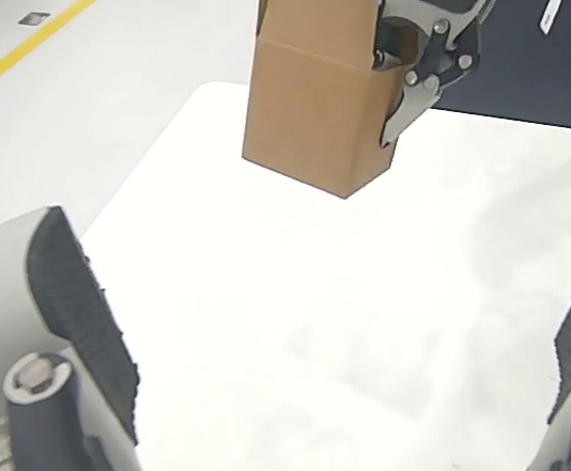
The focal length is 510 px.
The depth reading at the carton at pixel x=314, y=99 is 0.31 m.
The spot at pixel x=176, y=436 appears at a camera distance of 0.47 m.
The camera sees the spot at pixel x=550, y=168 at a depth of 0.64 m.
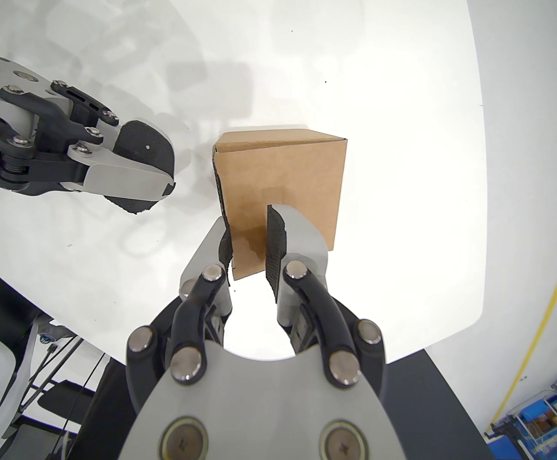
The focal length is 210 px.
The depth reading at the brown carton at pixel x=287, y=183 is 0.13 m.
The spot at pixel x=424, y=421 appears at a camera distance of 0.64 m.
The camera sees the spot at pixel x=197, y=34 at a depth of 0.16 m.
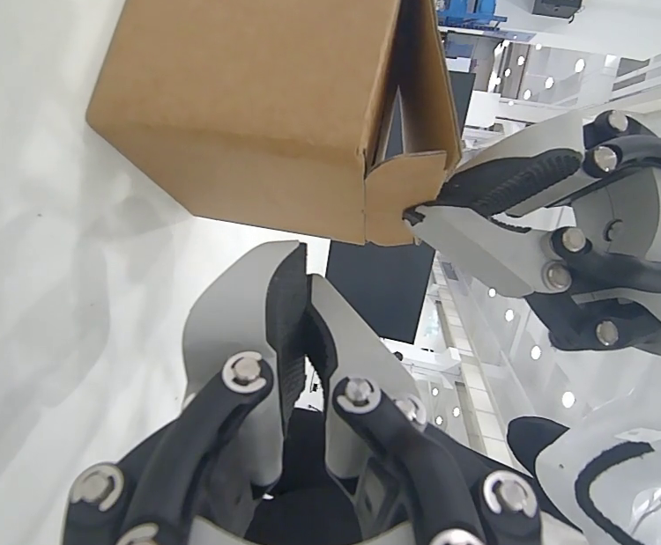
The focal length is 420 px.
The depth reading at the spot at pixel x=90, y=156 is 0.12 m.
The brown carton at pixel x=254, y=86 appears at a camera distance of 0.11 m.
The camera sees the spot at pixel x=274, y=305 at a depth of 0.09 m.
